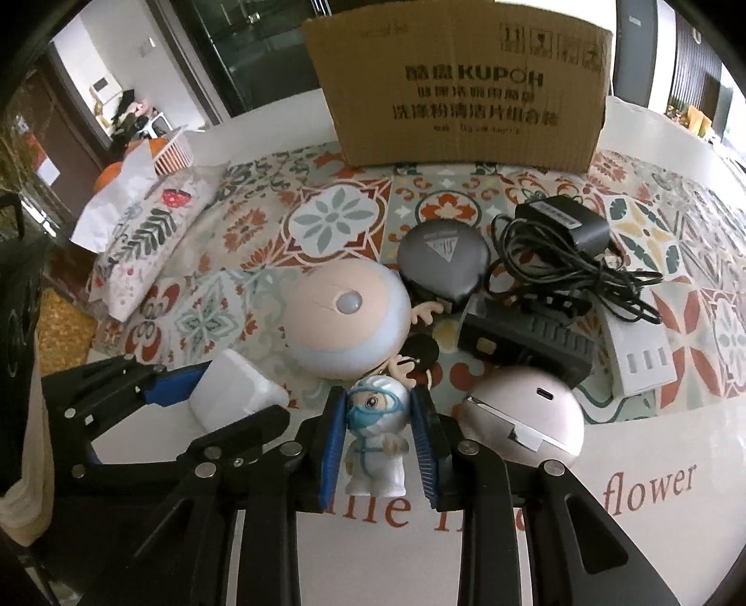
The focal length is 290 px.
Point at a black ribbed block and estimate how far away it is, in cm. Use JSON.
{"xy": [527, 345], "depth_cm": 11.8}
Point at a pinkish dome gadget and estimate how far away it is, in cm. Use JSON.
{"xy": [527, 415], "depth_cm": 10.2}
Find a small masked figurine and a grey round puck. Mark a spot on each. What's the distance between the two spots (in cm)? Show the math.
Small masked figurine: pixel (376, 438), depth ~ 10.5 cm
Grey round puck: pixel (443, 261), depth ~ 14.7 cm
Gap across the image ~ 8.4 cm
Depth gap = 14.7 - 10.5 = 4.2 cm
Distance = sqrt(gap across the image**2 + depth gap**2) = sqrt(8.4**2 + 4.2**2) = 9.4 cm
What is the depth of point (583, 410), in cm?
11.9
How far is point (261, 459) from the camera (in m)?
0.072
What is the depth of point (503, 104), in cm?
15.3
